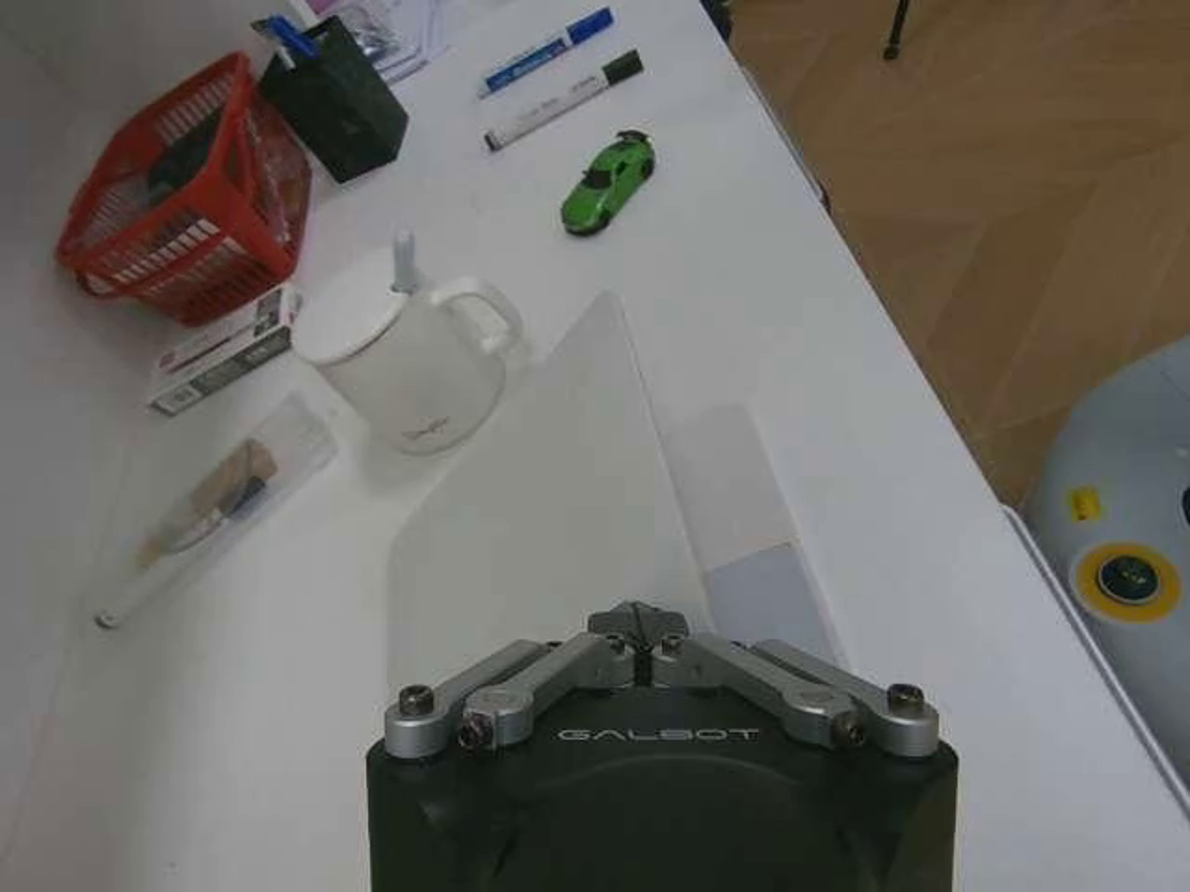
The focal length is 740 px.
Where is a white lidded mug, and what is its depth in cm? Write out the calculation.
Pixel: (409, 363)
Opposite edges: (346, 269), (488, 417)
Size in pixels = √((488 - 346)² + (417 - 269)²) = 205 px
True size ≈ 11.7 cm
Depth = focal length · true size / size in pixels = 740 · 11.7 / 205 = 42.2 cm
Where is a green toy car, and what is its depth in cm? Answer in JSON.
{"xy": [610, 183], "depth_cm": 49.2}
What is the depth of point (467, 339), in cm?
42.5
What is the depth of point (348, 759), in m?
0.365
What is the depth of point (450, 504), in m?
0.401
